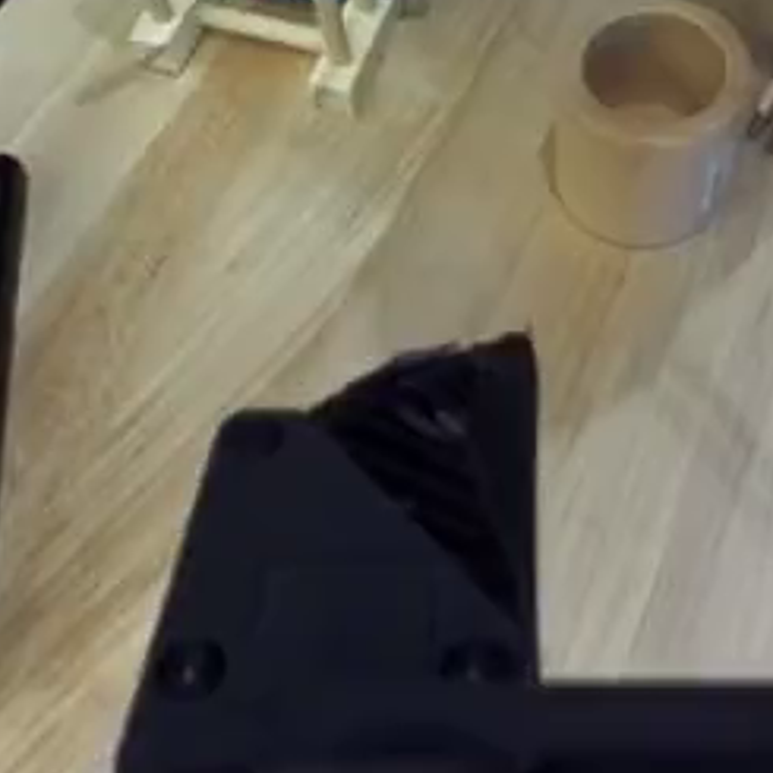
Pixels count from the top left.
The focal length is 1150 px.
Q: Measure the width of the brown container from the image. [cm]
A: approximately 5.5 cm
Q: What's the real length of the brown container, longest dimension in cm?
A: approximately 7.9 cm
